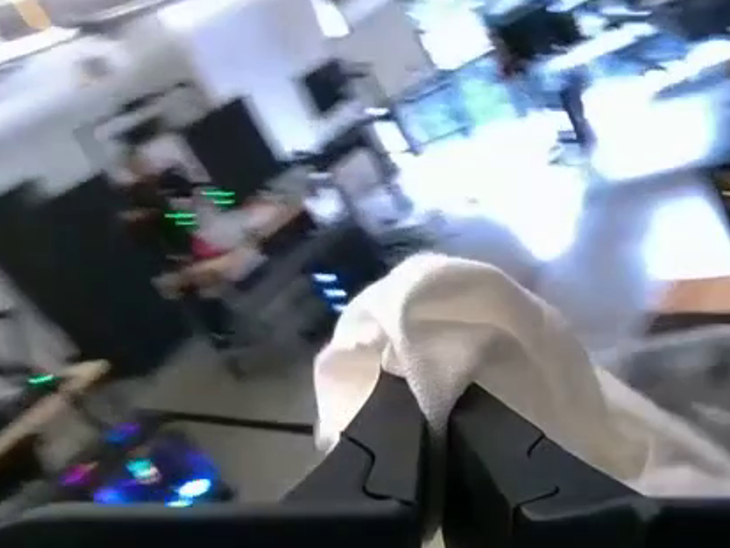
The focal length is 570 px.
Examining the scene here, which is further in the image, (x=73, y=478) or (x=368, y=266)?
(x=368, y=266)

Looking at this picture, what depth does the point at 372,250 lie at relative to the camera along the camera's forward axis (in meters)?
4.19

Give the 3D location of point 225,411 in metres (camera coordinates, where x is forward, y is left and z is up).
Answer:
(3.878, 0.952, -0.936)

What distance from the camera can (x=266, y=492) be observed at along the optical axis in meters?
2.70

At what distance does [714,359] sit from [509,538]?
0.47 metres

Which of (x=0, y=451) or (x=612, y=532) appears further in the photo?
(x=0, y=451)

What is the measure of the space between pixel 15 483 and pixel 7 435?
25.7 cm

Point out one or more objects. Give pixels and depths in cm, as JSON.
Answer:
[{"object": "white towel", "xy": [442, 375], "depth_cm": 9.1}]

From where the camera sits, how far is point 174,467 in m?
2.78

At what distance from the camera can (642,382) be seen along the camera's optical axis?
47.8 cm

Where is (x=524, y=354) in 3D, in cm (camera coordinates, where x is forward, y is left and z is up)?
(11.0, -3.1, -1.6)

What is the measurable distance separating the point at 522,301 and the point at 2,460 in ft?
11.02

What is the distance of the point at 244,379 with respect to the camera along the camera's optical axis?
424.9 centimetres

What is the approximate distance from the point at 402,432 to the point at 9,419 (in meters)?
3.48

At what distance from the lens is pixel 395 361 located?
0.321ft

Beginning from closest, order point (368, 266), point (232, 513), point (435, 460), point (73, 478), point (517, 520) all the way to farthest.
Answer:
point (232, 513), point (517, 520), point (435, 460), point (73, 478), point (368, 266)

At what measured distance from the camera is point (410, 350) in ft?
0.31

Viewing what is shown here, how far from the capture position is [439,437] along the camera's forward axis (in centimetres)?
8.5
